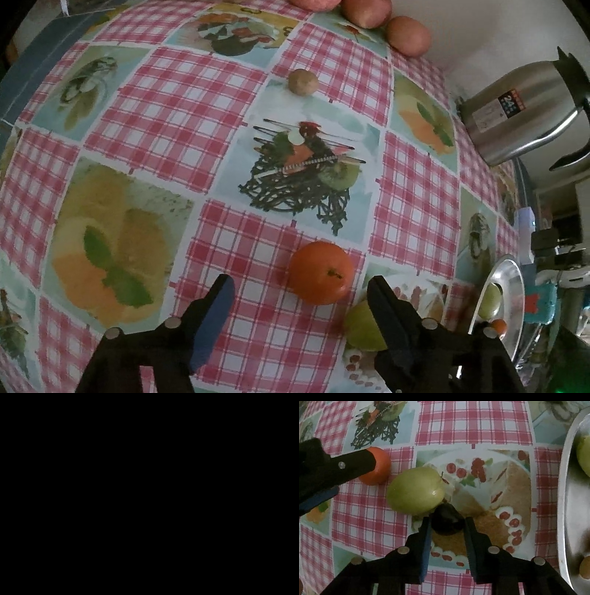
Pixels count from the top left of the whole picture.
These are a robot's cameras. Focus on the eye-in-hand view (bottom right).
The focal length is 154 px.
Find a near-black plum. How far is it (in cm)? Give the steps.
Position in the image: (446, 519)
Endpoints: (435, 509), (457, 533)
Span in pixels = √((457 − 435)² + (533 − 509)²) = 33 px
True span ≈ 2.7 cm
Distance = focal length × true span / span in pixels = 154 × 2.7 / 33 = 12.6 cm
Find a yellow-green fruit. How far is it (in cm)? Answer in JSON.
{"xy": [415, 490], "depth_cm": 11.2}
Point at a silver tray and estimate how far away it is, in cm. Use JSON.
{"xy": [569, 500], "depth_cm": 11.4}
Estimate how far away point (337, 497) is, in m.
0.174
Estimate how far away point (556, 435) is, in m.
0.130
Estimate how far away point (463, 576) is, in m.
0.126
